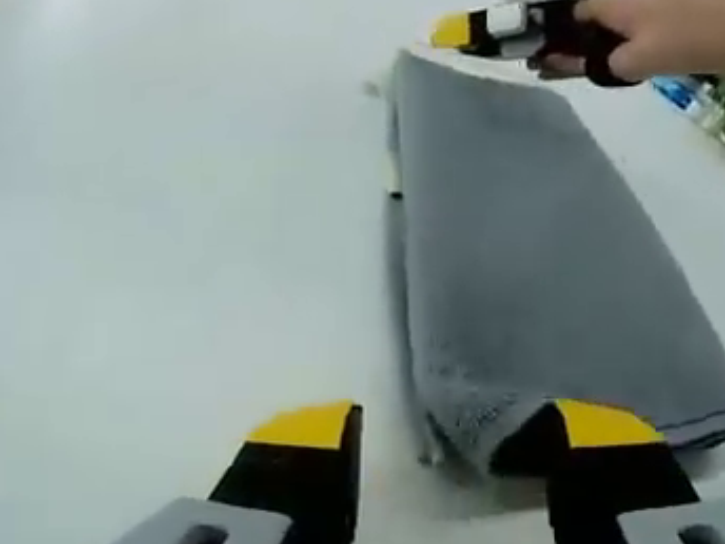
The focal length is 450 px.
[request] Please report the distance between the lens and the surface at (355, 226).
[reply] Depth: 8.8 inches.
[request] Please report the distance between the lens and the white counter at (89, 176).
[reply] Depth: 7.6 inches.
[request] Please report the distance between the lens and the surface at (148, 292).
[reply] Depth: 6.5 inches.
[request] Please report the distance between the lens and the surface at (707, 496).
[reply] Depth: 5.9 inches.
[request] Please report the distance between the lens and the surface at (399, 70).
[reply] Depth: 13.6 inches.
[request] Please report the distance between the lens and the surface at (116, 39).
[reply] Depth: 11.4 inches.
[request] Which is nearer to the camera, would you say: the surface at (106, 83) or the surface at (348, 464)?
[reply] It's the surface at (348, 464).
